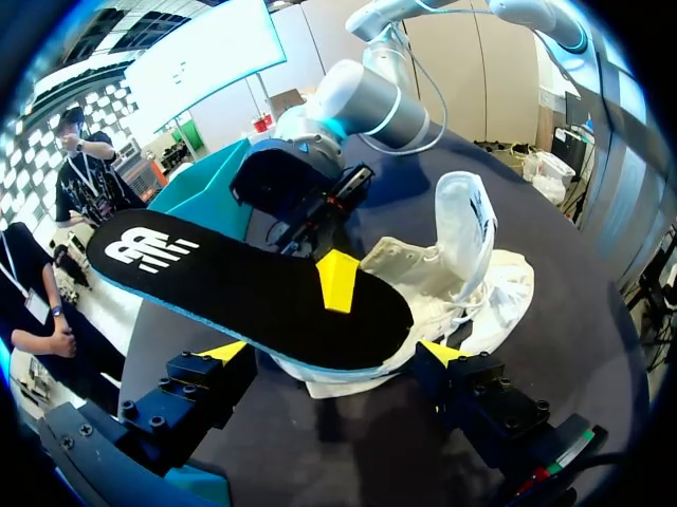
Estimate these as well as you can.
the insole seen at 244,279 compared to pixel 162,310, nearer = insole seen at 244,279
pixel 487,315 compared to pixel 293,100, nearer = pixel 487,315
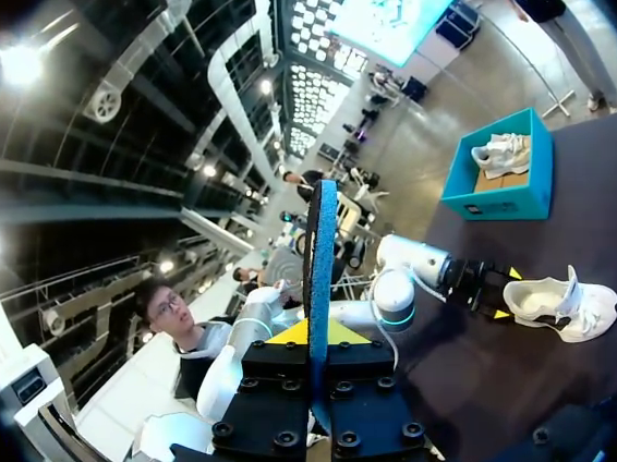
pixel 346,209 compared to pixel 231,239, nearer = pixel 346,209
pixel 253,154 compared to pixel 401,308, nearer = pixel 401,308
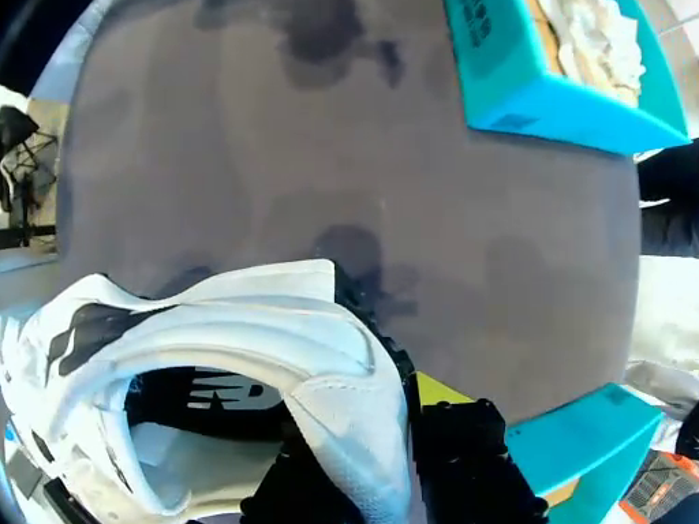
pixel 247,292 compared to pixel 385,23, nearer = pixel 247,292
